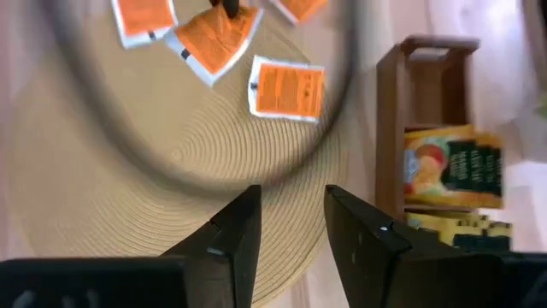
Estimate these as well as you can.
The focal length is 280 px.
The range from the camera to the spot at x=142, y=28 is 31 centimetres.
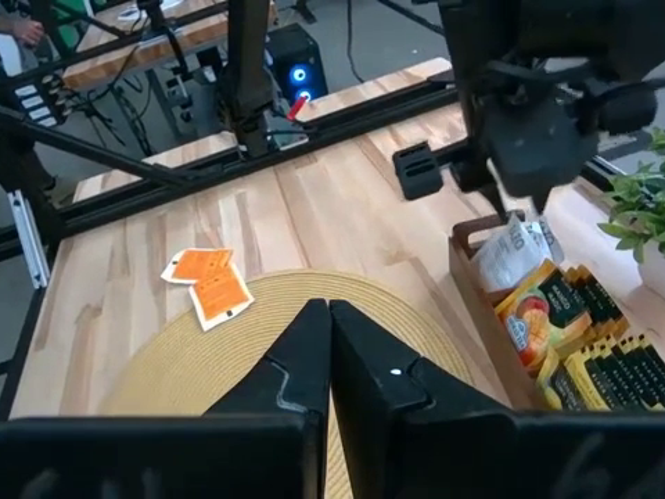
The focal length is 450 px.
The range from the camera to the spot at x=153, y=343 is 51 centimetres.
